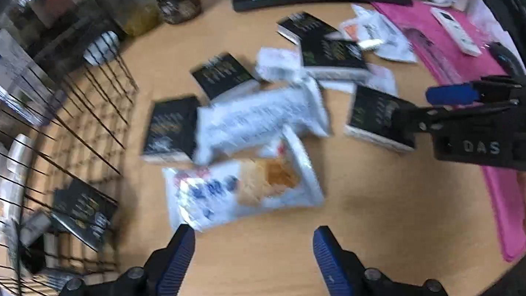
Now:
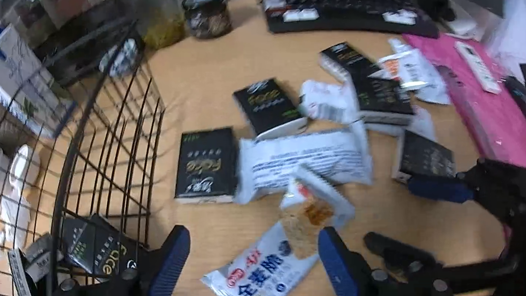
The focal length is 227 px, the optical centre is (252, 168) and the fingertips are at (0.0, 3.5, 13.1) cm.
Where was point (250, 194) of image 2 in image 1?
[206, 151]
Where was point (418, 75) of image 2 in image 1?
[375, 34]
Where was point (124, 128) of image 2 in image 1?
[103, 108]
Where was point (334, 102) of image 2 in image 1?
[286, 65]
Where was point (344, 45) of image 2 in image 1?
[301, 14]
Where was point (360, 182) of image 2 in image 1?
[309, 133]
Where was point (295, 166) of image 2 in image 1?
[245, 123]
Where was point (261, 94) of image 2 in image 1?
[217, 65]
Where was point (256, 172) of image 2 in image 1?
[210, 131]
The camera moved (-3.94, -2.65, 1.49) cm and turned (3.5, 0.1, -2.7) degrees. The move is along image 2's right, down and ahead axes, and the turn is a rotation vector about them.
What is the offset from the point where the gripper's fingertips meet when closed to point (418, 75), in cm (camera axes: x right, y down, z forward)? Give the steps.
In image 1: (375, 34)
Lens distortion: too large to triangulate
Depth by eye ≈ 18.4 cm
Right of the camera ≈ 18.3 cm
Down from the camera ≈ -10.3 cm
Offset = (right, down, depth) - fingertips = (18.3, -10.3, 18.4) - (0.0, 3.5, 13.1) = (18.3, -13.8, 5.3) cm
Is that point where the fingertips would close? no
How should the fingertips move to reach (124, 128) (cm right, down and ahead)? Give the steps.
In image 1: (103, 108)
Lens distortion: too large to triangulate
Depth by eye ≈ 23.6 cm
Right of the camera ≈ -15.2 cm
Down from the camera ≈ -4.8 cm
Offset = (right, down, depth) - fingertips = (-15.2, -4.8, 23.6) - (0.0, 3.5, 13.1) = (-15.2, -8.3, 10.5) cm
Is that point where the fingertips would close? no
